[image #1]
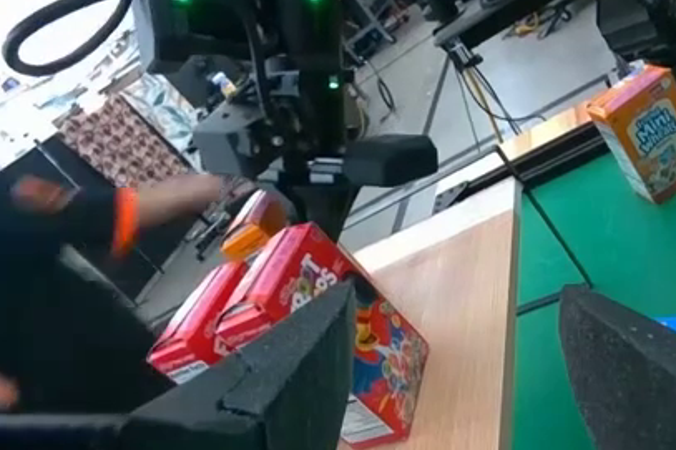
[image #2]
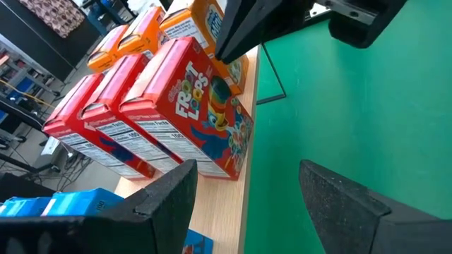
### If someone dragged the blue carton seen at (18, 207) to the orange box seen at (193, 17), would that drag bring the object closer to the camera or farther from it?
farther

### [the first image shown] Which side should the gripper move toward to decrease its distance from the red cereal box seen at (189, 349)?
left

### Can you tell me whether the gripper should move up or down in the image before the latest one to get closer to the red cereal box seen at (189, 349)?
down

